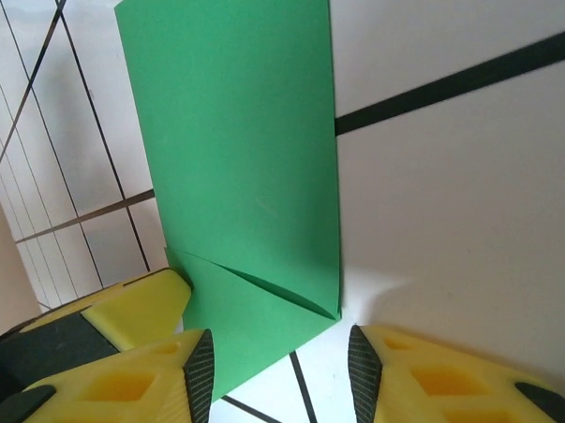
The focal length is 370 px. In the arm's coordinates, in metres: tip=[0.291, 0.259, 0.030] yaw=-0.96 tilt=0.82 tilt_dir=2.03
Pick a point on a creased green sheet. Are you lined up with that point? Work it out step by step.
Creased green sheet: at (229, 60)
Where the gripper would land if lowered straight down: (326, 316)
Gap right in the picture ≈ -0.035 m
Gap up in the picture ≈ 0.068 m
Picture right, in the arm's axes = (cos(yaw), sin(yaw)) = (cos(-0.96), sin(-0.96)) = (0.574, -0.819)
Picture up, in the arm's axes = (-sin(yaw), cos(yaw)) = (0.819, 0.574)
Move = gap right * picture right + gap up * picture up = -0.035 * (0.574, -0.819) + 0.068 * (0.819, 0.574) = (0.036, 0.068) m
New position = tip + move = (0.291, 0.259) + (0.036, 0.068) = (0.327, 0.327) m
Length of the move = sqrt(0.036^2 + 0.068^2) = 0.077 m
Lined up (within 0.02 m)? 0.077 >= 0.02, so no
